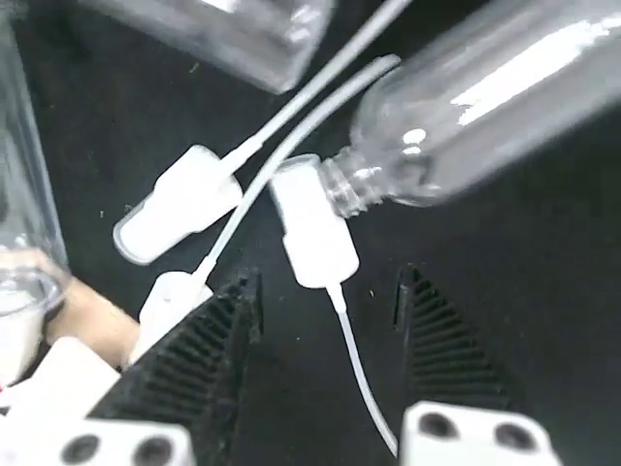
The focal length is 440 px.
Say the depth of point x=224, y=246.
16.6 cm
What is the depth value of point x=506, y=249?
17.4 cm
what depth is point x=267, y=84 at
14.4 cm
